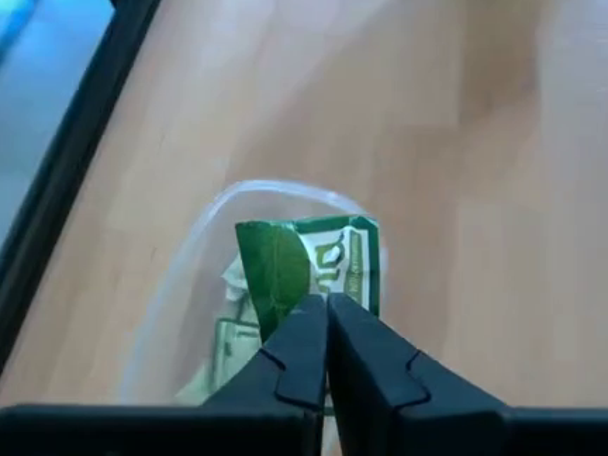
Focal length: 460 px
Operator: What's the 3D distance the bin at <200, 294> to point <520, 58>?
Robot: Roughly 25.7 centimeters.
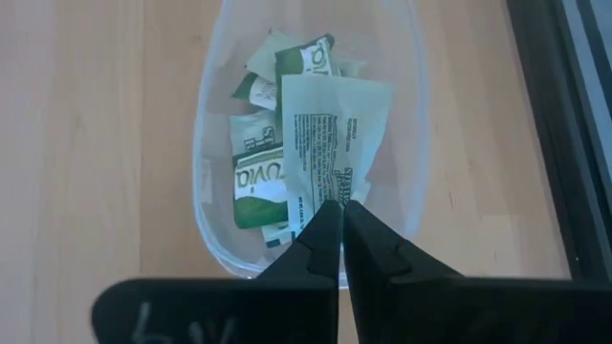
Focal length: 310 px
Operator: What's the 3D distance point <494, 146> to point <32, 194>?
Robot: Roughly 25.6 centimeters.
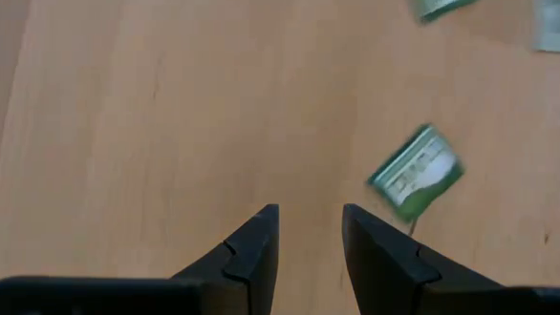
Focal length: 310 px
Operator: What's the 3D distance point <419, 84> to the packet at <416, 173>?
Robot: Roughly 5.5 centimeters.
